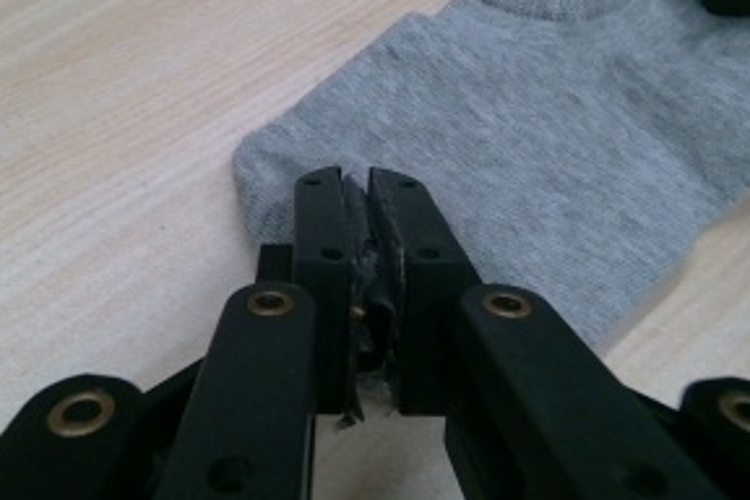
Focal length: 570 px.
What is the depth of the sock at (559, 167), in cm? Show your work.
Physical size ≈ 8.1 cm
Edges: (422, 15), (660, 278)
Size in pixels = sqrt((660 - 422)^2 + (278 - 15)^2) = 355 px
Depth = focal length * physical size / size in pixels = 570 * 8.1 / 355 = 13.0 cm
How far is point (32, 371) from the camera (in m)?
0.104
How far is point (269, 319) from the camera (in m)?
0.068
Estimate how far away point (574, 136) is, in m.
0.130
